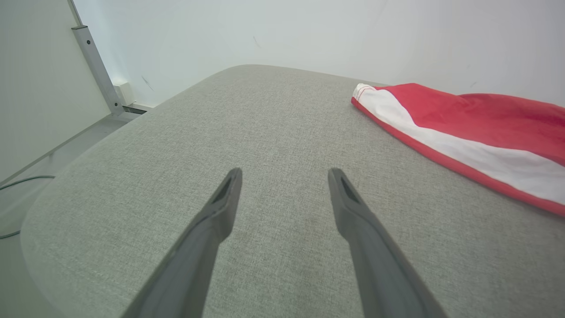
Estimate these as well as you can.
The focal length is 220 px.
What is the direct line distance between the point at 439,117 and the point at 510,120 (cm)?
~9 centimetres
Compute the depth of the point at 439,117 in camera coordinates. In cm, please.
~28 centimetres
When you look at this photo, can you tell me which of the two, the point at 125,267 or the point at 312,96, is positioned farther away from the camera that took it?
the point at 312,96
How far away from the viewer does the point at 426,191 sit (cm)?
~21 centimetres
Of the point at 64,155 and the point at 346,107, which sits deeper in the scene?
the point at 64,155
Along the viewing direction, how far away is the point at 510,120 (cm)?
~27 centimetres
So how far is the point at 64,155 from the point at 125,267 (cm)?
~75 centimetres
